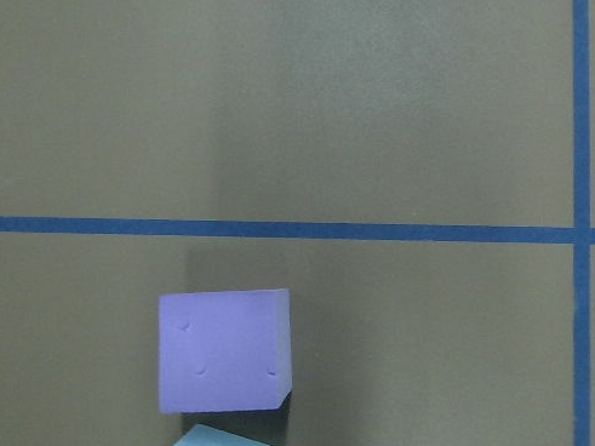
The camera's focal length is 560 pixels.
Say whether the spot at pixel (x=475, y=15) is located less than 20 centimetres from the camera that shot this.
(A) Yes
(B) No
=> B
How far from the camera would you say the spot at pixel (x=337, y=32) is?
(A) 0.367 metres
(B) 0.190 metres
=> A
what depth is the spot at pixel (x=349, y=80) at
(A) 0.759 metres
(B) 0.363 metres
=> B
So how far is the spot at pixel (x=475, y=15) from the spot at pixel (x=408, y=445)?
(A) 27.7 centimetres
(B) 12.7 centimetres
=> A
